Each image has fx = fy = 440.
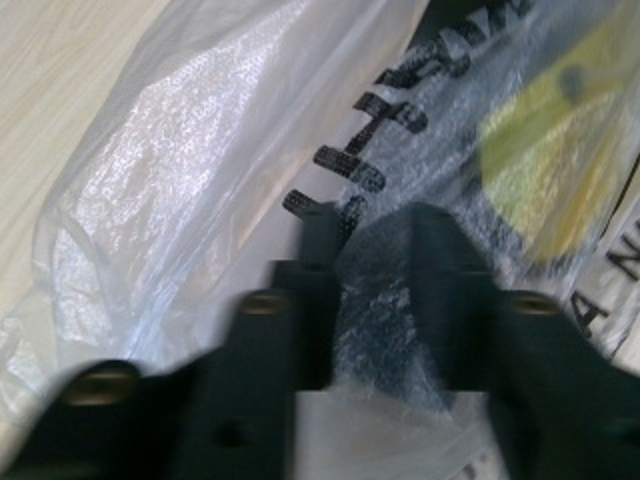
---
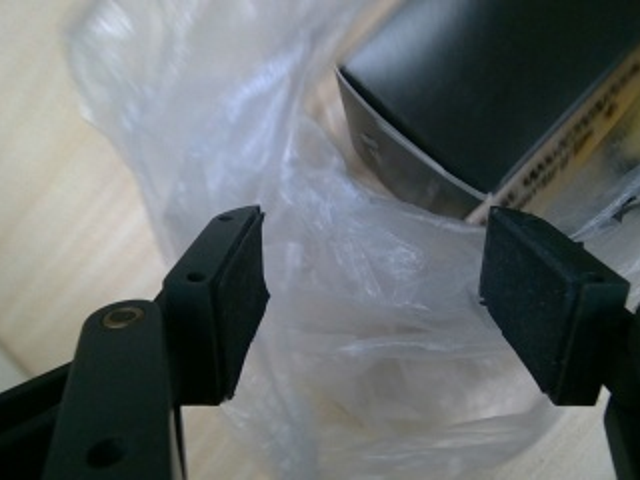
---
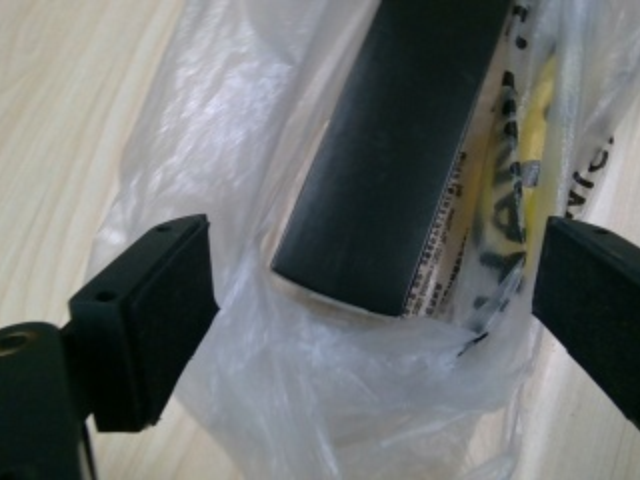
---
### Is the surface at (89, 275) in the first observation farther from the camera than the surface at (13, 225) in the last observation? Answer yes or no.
no

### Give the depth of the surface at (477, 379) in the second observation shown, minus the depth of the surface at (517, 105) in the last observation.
-34 mm

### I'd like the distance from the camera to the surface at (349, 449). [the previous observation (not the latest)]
144 mm

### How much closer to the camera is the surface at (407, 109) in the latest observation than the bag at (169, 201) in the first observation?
25 mm

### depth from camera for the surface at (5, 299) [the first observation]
198 mm

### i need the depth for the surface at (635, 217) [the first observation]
157 mm

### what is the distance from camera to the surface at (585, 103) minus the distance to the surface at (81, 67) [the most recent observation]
-78 mm

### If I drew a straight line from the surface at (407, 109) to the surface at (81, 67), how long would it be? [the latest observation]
195 mm

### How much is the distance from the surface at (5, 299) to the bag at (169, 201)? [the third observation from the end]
89 mm

